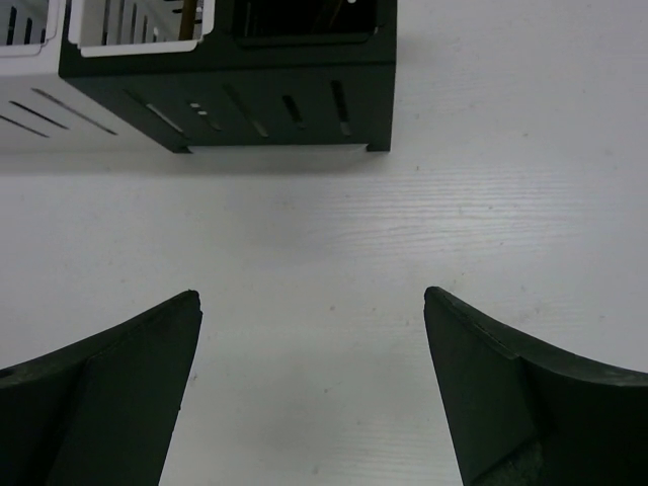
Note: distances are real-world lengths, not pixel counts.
the spot at pixel (431, 193) ↔ the spot at pixel (19, 469) distance: 295 mm
real distance the spot at pixel (200, 92) to the spot at pixel (131, 257): 177 mm
the spot at pixel (508, 140) distance from lens: 312 mm
closer: the spot at pixel (200, 92) or the spot at pixel (431, 193): the spot at pixel (200, 92)
3D distance between the spot at pixel (410, 371) and the spot at pixel (508, 140): 195 mm
the spot at pixel (131, 257) camera depth: 345 mm
the spot at pixel (19, 469) depth value: 64 mm
range to the spot at pixel (410, 371): 303 mm
